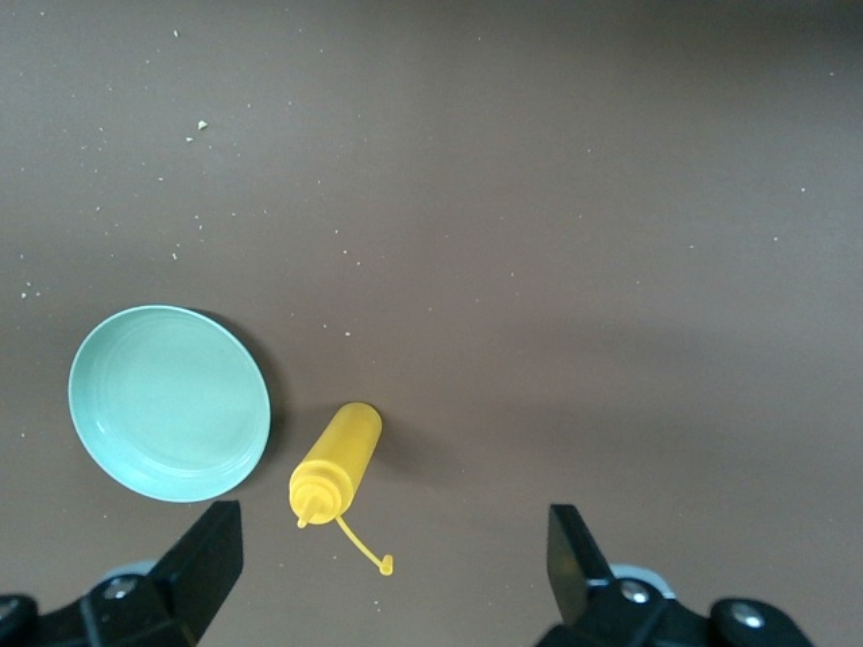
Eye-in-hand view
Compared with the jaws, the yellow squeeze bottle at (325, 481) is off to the left.
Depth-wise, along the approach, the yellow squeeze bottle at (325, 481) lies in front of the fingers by 0.20 meters.
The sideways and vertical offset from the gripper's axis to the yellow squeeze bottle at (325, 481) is 0.07 meters to the left and 0.08 meters down.
